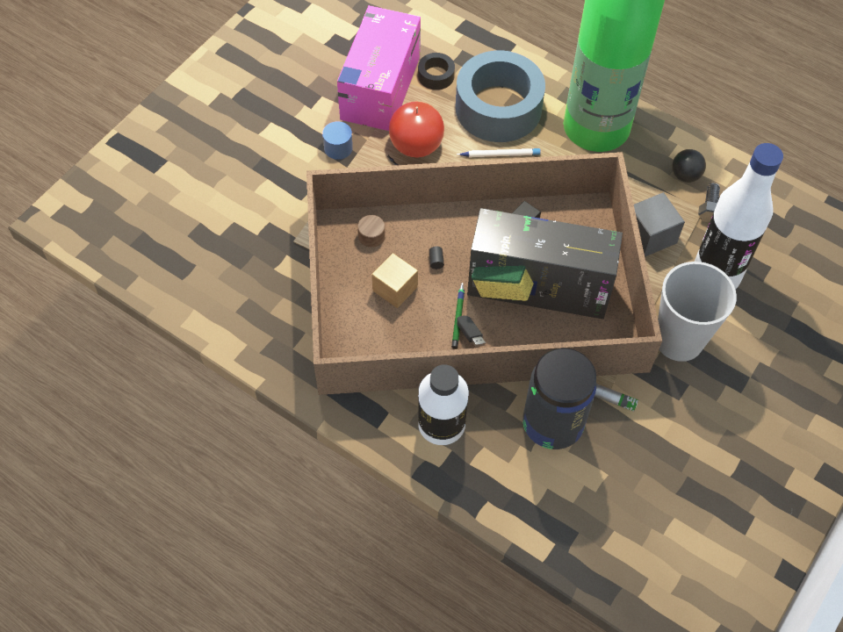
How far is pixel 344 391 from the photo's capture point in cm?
129.5

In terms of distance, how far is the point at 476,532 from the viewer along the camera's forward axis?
121.9 centimetres

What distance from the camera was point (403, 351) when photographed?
52.05 inches

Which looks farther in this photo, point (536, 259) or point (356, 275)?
point (356, 275)

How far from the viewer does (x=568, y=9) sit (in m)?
2.628

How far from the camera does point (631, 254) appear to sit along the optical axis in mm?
1338

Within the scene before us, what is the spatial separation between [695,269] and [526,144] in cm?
31.7

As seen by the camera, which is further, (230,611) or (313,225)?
(230,611)

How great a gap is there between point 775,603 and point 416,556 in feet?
2.910

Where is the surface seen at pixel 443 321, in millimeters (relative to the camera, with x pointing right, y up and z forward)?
(25, -7, 1342)

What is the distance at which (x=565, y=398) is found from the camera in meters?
1.166

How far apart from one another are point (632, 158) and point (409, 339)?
1.287ft

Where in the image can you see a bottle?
[443, 405]

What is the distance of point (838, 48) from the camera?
257.5cm

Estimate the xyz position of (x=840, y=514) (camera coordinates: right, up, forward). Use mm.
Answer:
(456, -216, 1245)

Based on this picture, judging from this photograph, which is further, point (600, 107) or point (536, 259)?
point (600, 107)

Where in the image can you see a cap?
[436,257]

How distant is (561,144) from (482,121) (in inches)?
4.36

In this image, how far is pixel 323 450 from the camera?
2.076 meters
